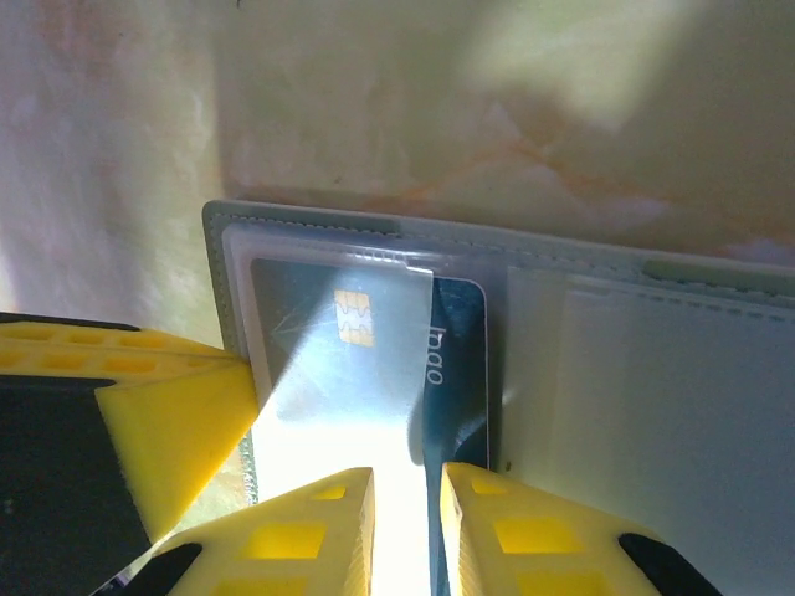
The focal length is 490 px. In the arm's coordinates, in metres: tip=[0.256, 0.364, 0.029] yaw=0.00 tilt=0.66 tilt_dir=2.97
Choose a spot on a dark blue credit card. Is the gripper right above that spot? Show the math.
Dark blue credit card: pixel (460, 354)
Spot straight below the gripper: (433, 465)
Offset right in the image ≈ 0.006 m
Offset up in the image ≈ 0.027 m
Image right, in the arm's axes = (cos(yaw), sin(yaw)) = (cos(0.00), sin(0.00)) = (1.000, 0.000)
Image up, in the arm's axes = (-sin(yaw), cos(yaw)) = (0.000, 1.000)
Move = offset right × image right + offset up × image up = 0.006 × (1.000, 0.000) + 0.027 × (0.000, 1.000) = (0.006, 0.027) m
Target = tip + move = (0.256, 0.364) + (0.006, 0.027) = (0.262, 0.391) m
Distance to move = √(0.006² + 0.027²) = 0.028 m
Lined up (within 0.02 m)? 0.028 ≥ 0.02, so no
